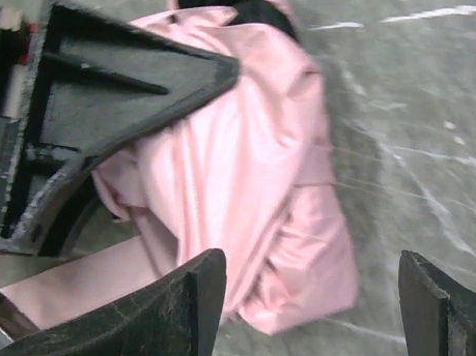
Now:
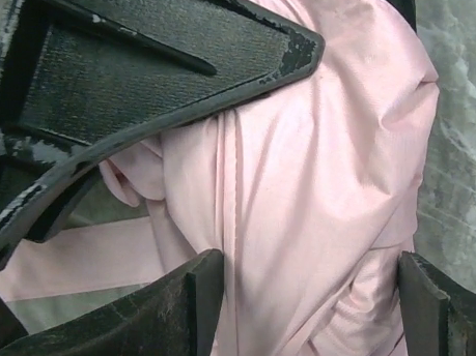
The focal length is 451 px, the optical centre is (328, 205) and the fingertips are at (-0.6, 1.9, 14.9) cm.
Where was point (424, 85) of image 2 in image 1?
[311, 74]
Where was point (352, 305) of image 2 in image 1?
[292, 227]
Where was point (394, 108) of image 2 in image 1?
[292, 87]
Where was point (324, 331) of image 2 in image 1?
[275, 250]
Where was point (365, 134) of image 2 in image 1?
[275, 107]
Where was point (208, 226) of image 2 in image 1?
[175, 194]
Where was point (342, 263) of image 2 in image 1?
[277, 195]
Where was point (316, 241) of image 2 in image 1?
[257, 184]
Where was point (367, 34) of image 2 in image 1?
[265, 49]
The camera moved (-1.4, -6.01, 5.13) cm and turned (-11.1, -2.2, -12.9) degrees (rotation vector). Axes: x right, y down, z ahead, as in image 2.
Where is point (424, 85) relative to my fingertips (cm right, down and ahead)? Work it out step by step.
In image 1: (311, 74)
Lens distortion: small
Without the rotation = (311, 74) rotated by (11.1, 2.2, 12.9) degrees = (370, -26)
Shift in y = -26 - 85 = -111 px
Pixels from centre = -26 - 205 = -231 px
Depth = (focal length · move down - pixels from centre · move ahead) / shift = (451 · (-6.01) - (-231) · 5.13) / (-111) = (-2710.51 - (-1185.03)) / (-111) = -1525.48 / (-111) = 13.7 cm
Right of the camera = (x - centre x) · depth / focal length = (424 - 328) · 13.7 / 451 = 2.9 cm
Down from the camera = (y - centre y) · depth / focal length = (85 - 205) · 13.7 / 451 = -3.6 cm
Offset = (right, down, depth) - fingertips = (2.9, -3.6, 13.7) - (-0.6, 1.9, 14.9) = (3.5, -5.5, -1.2) cm
Between the fingers? no
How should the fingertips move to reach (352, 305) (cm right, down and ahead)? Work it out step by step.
In image 1: (292, 227)
Lens distortion: small
Without the rotation = (292, 227) rotated by (11.1, 2.2, 12.9) degrees = (315, 133)
Shift in y = 133 - 305 = -172 px
Pixels from centre = 133 - 205 = -72 px
Depth = (focal length · move down - pixels from centre · move ahead) / shift = (451 · (-6.01) - (-72) · 5.13) / (-172) = (-2710.51 - (-369.36)) / (-172) = -2341.15 / (-172) = 13.6 cm
Right of the camera = (x - centre x) · depth / focal length = (352 - 328) · 13.6 / 451 = 0.7 cm
Down from the camera = (y - centre y) · depth / focal length = (305 - 205) · 13.6 / 451 = 3.0 cm
Offset = (right, down, depth) - fingertips = (0.7, 3.0, 13.6) - (-0.6, 1.9, 14.9) = (1.3, 1.1, -1.3) cm
Between the fingers? yes
